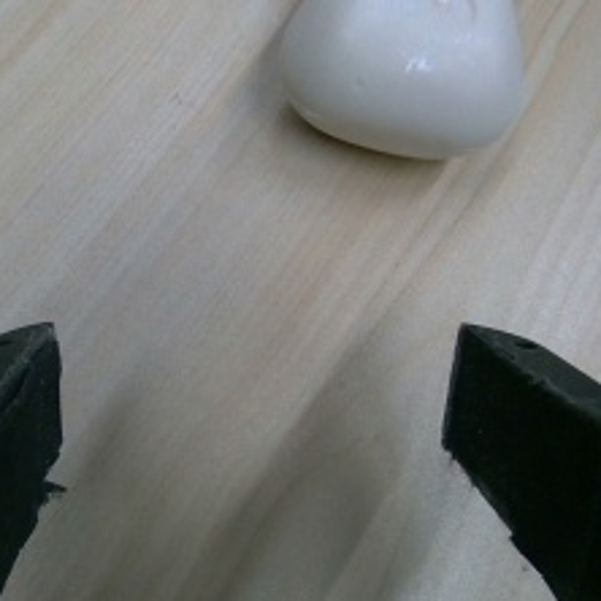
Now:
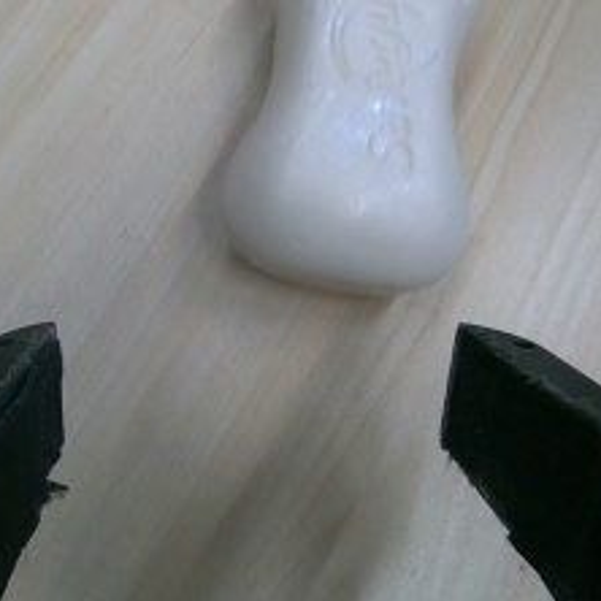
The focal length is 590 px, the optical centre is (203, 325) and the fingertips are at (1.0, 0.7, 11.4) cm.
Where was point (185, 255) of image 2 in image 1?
[235, 123]
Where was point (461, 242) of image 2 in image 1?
[518, 106]
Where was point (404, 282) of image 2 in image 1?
[460, 139]
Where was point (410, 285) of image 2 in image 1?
[465, 143]
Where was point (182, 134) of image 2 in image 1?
[240, 11]
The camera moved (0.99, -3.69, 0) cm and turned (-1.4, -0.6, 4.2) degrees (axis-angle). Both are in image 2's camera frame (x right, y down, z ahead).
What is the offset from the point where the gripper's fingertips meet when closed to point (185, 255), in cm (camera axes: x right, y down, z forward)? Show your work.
Match in image 1: (235, 123)
Lens distortion: small
Corrected for the turn = (235, 123) rotated by (1.4, 0.6, -4.2) degrees = (226, 105)
Disparity in y = 105 - 255 = -150 px
Pixels from centre = 105 - 325 = -220 px
Depth = (focal length * move down - pixels from centre * move ahead) / disparity = (590 * (-3.69) - (-220) * 0) / (-150) = (-2177.1 - 0) / (-150) = -2177.1 / (-150) = 14.5 cm
Right of the camera = (x - centre x) * depth / focal length = (185 - 203) * 14.5 / 590 = -0.4 cm
Down from the camera = (y - centre y) * depth / focal length = (255 - 325) * 14.5 / 590 = -1.7 cm
Offset = (right, down, depth) - fingertips = (-0.4, -1.7, 14.5) - (1.0, 0.7, 11.4) = (-1.4, -2.4, 3.1) cm
If I closed now, would that point be between the fingertips? no
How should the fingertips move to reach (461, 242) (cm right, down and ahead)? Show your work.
Match in image 1: (518, 106)
Lens distortion: small
Corrected for the turn = (518, 106) rotated by (1.4, 0.6, -4.2) degrees = (511, 65)
Disparity in y = 65 - 242 = -177 px
Pixels from centre = 65 - 325 = -260 px
Depth = (focal length * move down - pixels from centre * move ahead) / disparity = (590 * (-3.69) - (-260) * 0) / (-177) = (-2177.1 - 0) / (-177) = -2177.1 / (-177) = 12.3 cm
Right of the camera = (x - centre x) * depth / focal length = (461 - 203) * 12.3 / 590 = 5.4 cm
Down from the camera = (y - centre y) * depth / focal length = (242 - 325) * 12.3 / 590 = -1.7 cm
Offset = (right, down, depth) - fingertips = (5.4, -1.7, 12.3) - (1.0, 0.7, 11.4) = (4.4, -2.4, 0.9) cm
If I closed now, would that point be between the fingertips? no
